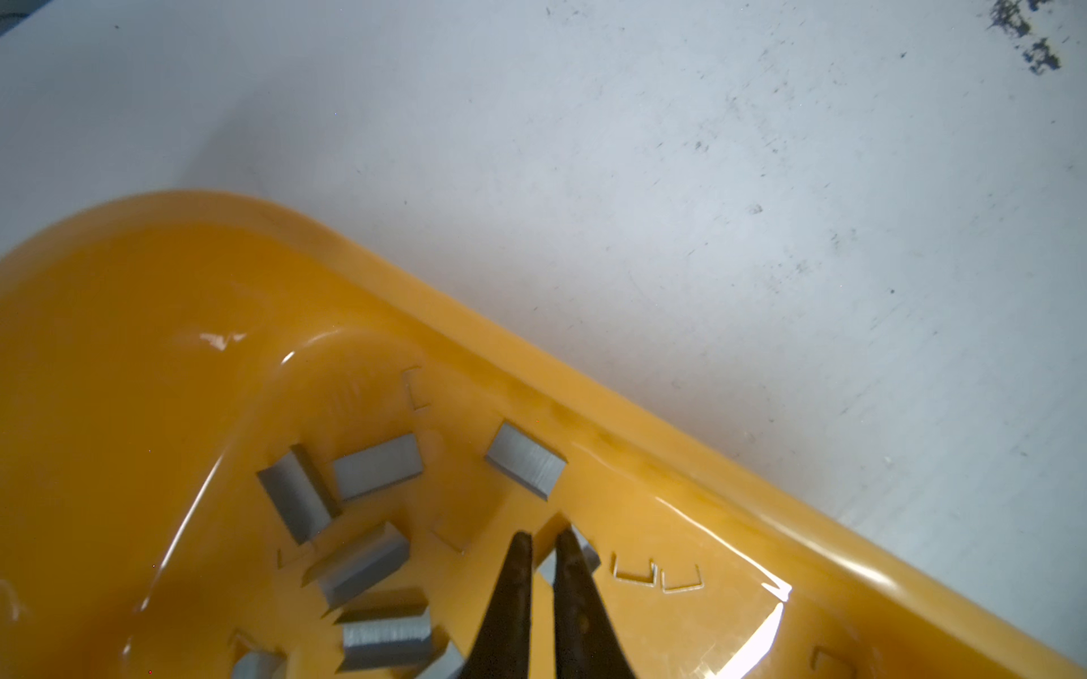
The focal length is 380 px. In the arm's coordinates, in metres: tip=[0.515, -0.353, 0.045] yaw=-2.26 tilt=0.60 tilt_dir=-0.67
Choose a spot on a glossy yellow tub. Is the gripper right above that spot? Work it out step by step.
Glossy yellow tub: at (209, 335)
Spot straight below the gripper: (538, 516)
Offset right in the picture ≈ -0.083 m
Offset up in the picture ≈ 0.049 m
Picture right, in the arm's axes = (cos(yaw), sin(yaw)) = (cos(-2.26), sin(-2.26)) = (-0.636, -0.772)
Picture up, in the arm's axes = (-sin(yaw), cos(yaw)) = (0.772, -0.636)
Move = offset right × picture right + offset up × picture up = -0.083 × (-0.636, -0.772) + 0.049 × (0.772, -0.636) = (0.091, 0.033) m
Target = tip + move = (0.515, -0.353) + (0.091, 0.033) = (0.606, -0.320) m
Distance to move = √(0.091² + 0.033²) = 0.097 m
Lined up (within 0.02 m)? 0.097 ≥ 0.02, so no
